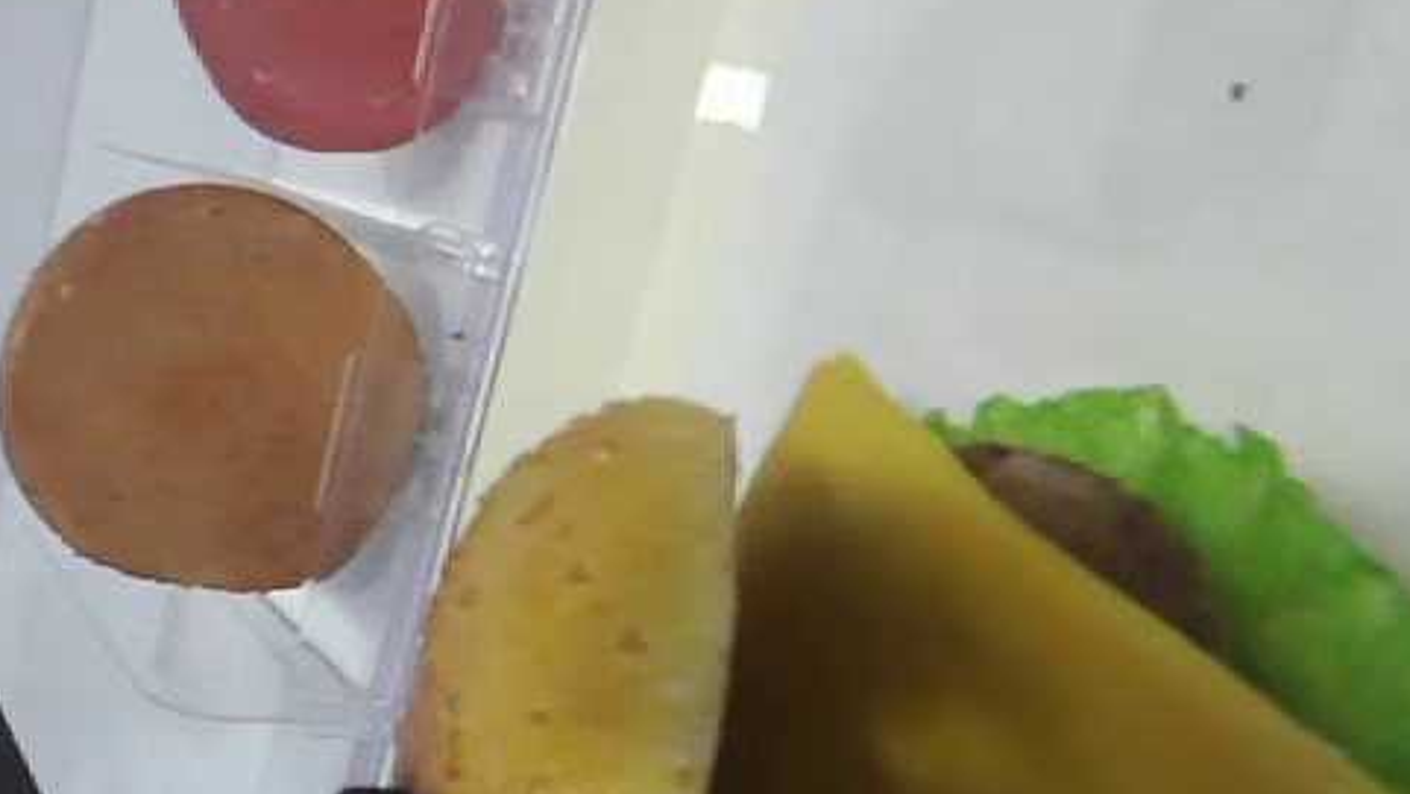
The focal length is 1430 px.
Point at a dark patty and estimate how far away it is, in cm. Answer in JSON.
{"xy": [1094, 520], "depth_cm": 14.5}
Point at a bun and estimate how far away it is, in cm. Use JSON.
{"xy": [570, 648], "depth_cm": 11.1}
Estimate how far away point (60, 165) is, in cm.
72.2
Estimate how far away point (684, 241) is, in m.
0.277
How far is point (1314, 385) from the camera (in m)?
0.171
